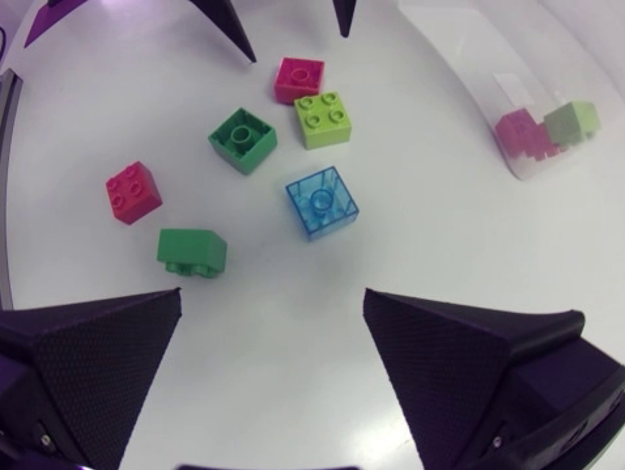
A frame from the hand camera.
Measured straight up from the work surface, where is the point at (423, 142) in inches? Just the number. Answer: 0.0
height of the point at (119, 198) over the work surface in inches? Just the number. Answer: 0.8
